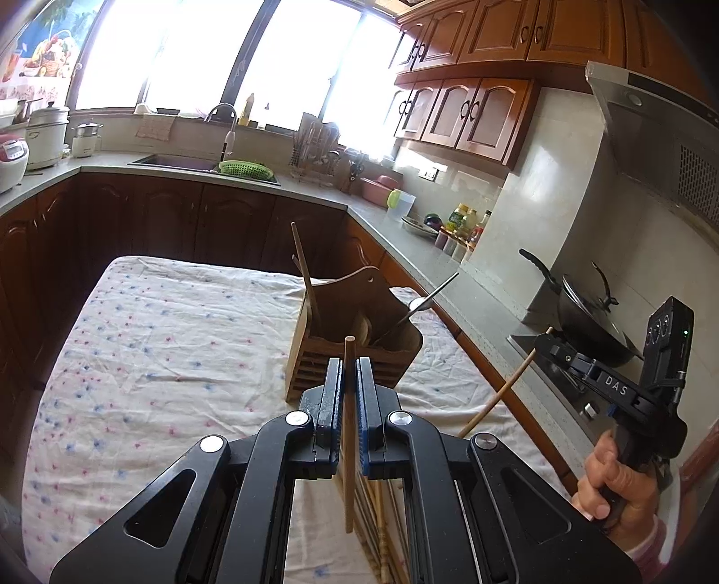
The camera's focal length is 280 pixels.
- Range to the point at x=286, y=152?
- 155.1 cm
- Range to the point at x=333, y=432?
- 7.4 cm
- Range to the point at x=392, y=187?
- 168.5 cm
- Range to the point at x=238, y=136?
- 139.1 cm
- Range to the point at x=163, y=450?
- 21.2 cm
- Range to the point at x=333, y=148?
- 148.5 cm
